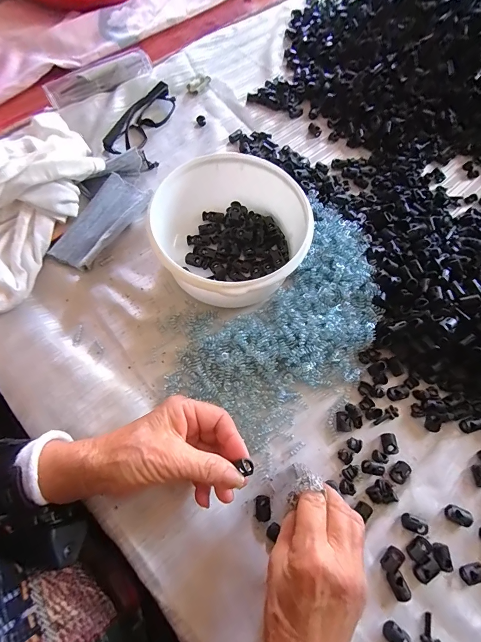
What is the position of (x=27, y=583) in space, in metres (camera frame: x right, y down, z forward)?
(-0.160, 0.197, 0.245)

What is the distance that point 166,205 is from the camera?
34.0cm

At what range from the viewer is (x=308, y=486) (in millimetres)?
258

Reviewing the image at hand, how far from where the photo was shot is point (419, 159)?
442 mm

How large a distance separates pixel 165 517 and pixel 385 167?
0.48 metres

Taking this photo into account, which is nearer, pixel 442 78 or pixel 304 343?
pixel 304 343

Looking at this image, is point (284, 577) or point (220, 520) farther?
point (220, 520)

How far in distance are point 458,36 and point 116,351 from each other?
1.973 ft

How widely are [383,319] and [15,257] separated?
40.9 cm

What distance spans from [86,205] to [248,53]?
384 mm

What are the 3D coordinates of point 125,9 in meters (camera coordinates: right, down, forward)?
(-0.207, -0.562, 0.590)

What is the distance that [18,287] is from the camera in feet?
1.10

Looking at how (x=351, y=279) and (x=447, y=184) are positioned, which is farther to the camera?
(x=447, y=184)

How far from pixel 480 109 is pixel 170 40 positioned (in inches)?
19.71

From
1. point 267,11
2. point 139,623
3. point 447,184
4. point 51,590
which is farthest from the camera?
point 267,11

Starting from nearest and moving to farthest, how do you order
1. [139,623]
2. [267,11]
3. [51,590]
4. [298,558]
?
[298,558] < [51,590] < [139,623] < [267,11]

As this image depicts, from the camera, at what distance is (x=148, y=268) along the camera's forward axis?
38.3cm

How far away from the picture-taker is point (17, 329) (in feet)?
1.12

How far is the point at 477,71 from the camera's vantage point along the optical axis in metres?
0.45

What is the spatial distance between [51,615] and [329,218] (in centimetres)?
44.5

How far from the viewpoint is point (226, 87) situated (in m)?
0.50

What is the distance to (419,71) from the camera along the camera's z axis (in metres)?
0.45

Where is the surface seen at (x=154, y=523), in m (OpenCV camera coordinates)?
(-0.075, 0.177, 0.285)
